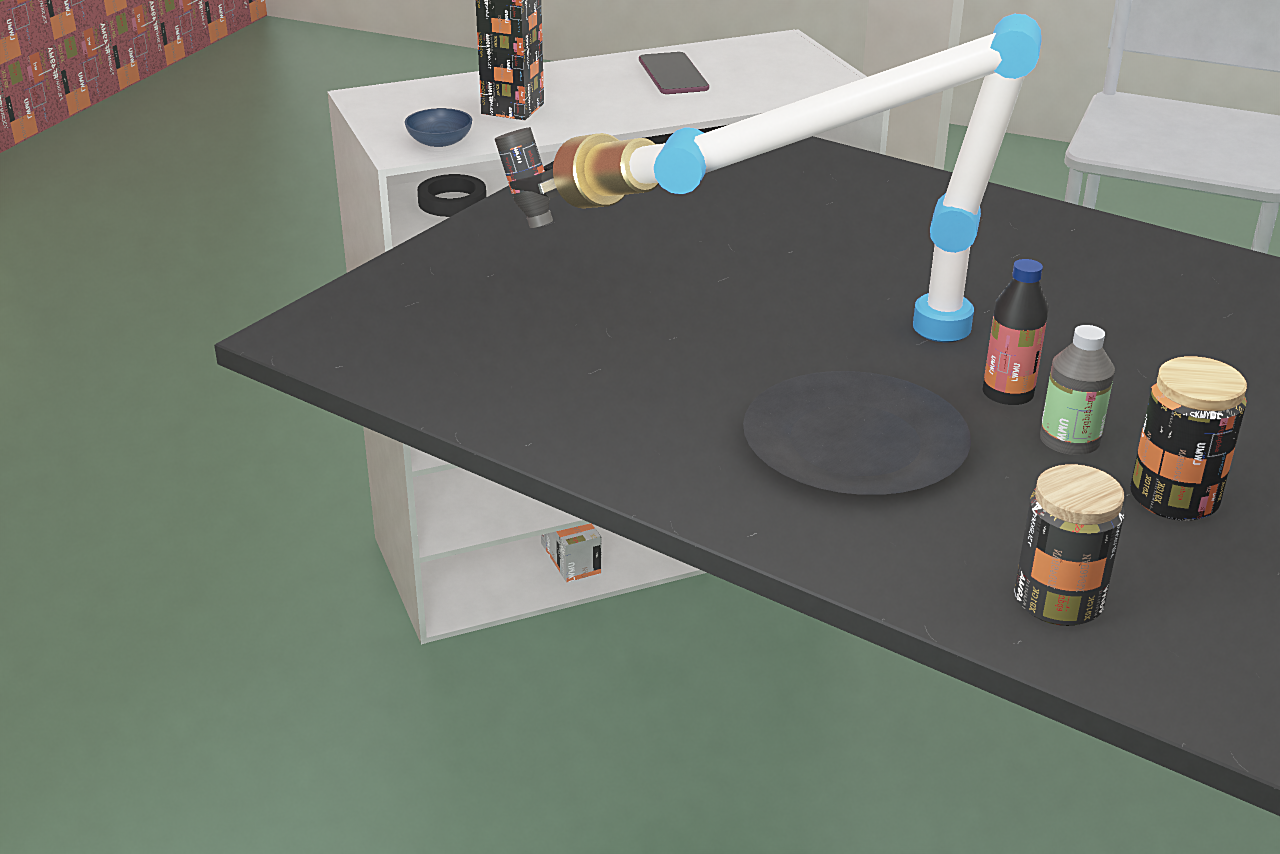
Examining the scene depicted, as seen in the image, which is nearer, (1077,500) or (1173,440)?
(1077,500)

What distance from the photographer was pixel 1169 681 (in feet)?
4.420

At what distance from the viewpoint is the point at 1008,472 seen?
5.285 ft

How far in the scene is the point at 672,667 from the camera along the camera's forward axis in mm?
2556

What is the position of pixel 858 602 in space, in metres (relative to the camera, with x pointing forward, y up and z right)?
(1.433, -0.161, 0.200)

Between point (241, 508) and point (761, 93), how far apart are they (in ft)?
4.125

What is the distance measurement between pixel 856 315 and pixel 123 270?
7.772ft

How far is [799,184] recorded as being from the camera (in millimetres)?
2207

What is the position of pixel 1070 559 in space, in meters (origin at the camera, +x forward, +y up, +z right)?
(1.361, -0.115, 0.375)

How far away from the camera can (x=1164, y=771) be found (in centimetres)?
236.8

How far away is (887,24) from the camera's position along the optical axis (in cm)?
341.3

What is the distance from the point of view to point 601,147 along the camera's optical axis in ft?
5.702

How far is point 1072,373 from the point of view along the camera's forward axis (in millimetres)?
1595

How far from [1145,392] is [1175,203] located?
8.301ft

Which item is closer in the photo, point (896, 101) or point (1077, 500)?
point (1077, 500)

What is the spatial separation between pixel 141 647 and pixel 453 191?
91.5 cm

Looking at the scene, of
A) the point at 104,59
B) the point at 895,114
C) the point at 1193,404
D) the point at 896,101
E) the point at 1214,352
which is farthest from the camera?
the point at 104,59

